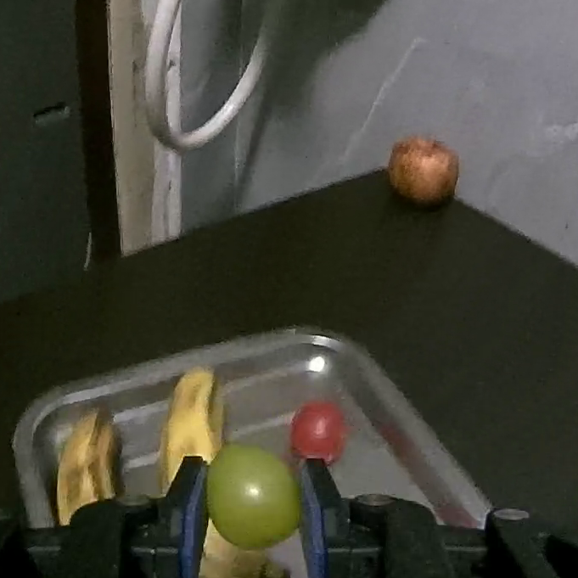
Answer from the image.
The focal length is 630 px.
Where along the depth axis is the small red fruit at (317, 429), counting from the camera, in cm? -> 31.2 centimeters
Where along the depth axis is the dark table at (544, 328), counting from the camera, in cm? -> 42.8 centimeters
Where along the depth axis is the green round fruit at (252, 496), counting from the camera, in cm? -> 14.9 centimeters
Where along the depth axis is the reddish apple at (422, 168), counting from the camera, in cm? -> 52.3 centimeters
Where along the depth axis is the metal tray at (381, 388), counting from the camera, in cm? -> 35.0 centimeters
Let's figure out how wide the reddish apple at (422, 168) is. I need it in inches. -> 2.5 inches
